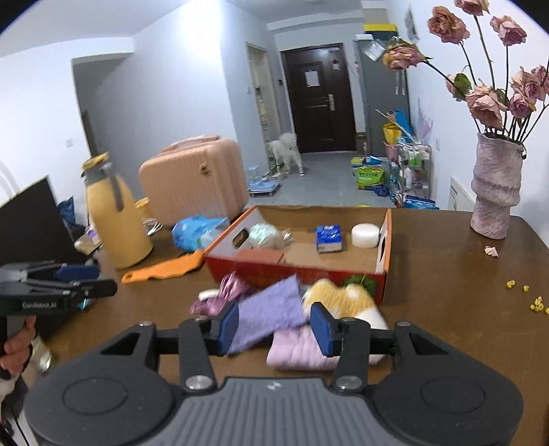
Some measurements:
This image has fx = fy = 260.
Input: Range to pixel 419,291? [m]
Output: 0.38m or so.
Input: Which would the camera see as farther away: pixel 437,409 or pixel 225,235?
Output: pixel 225,235
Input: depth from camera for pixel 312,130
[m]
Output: Pixel 312,130 sits about 4.41m away.
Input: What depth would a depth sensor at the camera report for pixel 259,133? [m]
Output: Depth: 3.29m.
